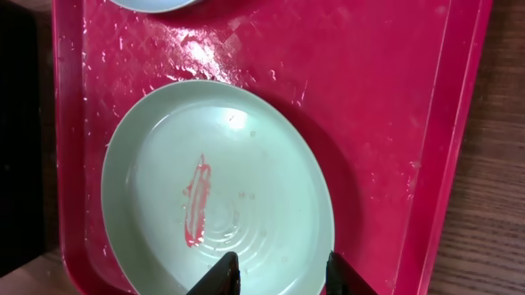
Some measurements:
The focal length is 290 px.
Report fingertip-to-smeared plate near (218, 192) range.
Roughly 12.7 cm
